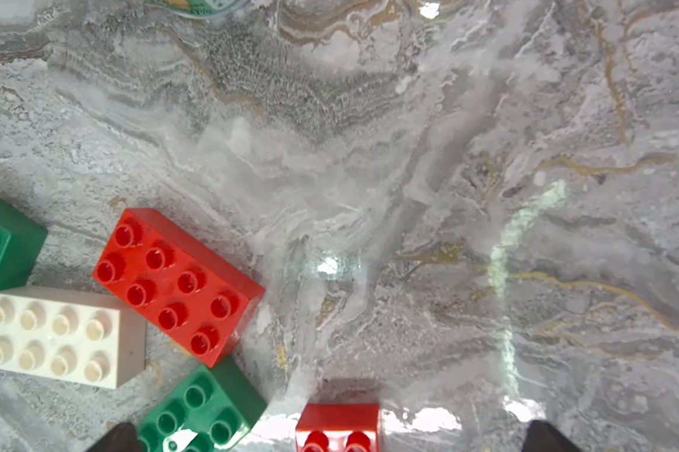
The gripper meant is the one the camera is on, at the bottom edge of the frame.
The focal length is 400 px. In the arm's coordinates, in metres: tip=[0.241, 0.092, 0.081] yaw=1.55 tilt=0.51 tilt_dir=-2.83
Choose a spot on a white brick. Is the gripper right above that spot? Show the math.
White brick: pixel (46, 323)
Going straight down, the gripper lands at: (361, 353)
Gap right in the image ≈ -0.133 m
Gap up in the image ≈ 0.009 m
Image right, in the arm's axes = (cos(yaw), sin(yaw)) = (cos(1.55), sin(1.55)) = (0.021, 1.000)
Image up, in the arm's axes = (-sin(yaw), cos(yaw)) = (-1.000, 0.021)
Move = gap right · image right + gap up · image up = -0.133 · (0.021, 1.000) + 0.009 · (-1.000, 0.021) = (-0.012, -0.133) m
New position = tip + move = (0.241, 0.092) + (-0.012, -0.133) = (0.229, -0.041) m
Length of the move = √((-0.012)² + (-0.133)²) = 0.134 m
Lined up (within 0.02 m)? 0.134 ≥ 0.02, so no
